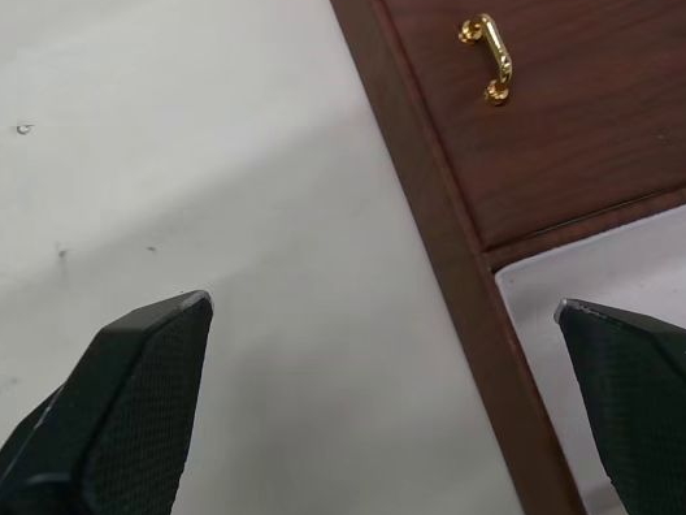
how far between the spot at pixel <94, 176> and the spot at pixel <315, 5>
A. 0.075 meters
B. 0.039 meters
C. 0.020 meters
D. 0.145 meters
A.
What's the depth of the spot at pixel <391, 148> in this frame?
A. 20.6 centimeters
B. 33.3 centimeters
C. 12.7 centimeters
C.
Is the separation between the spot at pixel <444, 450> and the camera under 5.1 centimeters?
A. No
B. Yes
A.
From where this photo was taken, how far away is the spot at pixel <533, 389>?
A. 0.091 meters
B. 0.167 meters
A.
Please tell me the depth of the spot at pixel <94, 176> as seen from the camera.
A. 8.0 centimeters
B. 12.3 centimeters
B.
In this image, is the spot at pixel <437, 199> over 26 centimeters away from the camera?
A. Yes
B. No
B.
